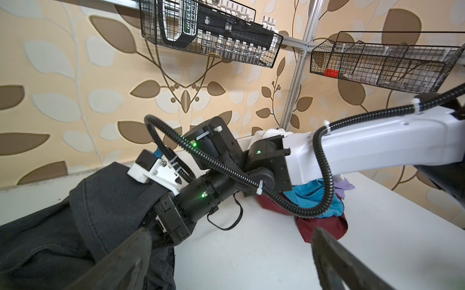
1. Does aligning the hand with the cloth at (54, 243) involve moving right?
No.
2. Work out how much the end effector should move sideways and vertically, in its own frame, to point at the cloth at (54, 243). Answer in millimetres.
Left 243 millimeters and down 126 millimeters.
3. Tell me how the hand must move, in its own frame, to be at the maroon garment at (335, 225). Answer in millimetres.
Right 256 millimeters, down 256 millimeters and forward 207 millimeters.
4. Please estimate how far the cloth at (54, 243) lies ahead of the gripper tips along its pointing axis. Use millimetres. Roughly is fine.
84 millimeters.
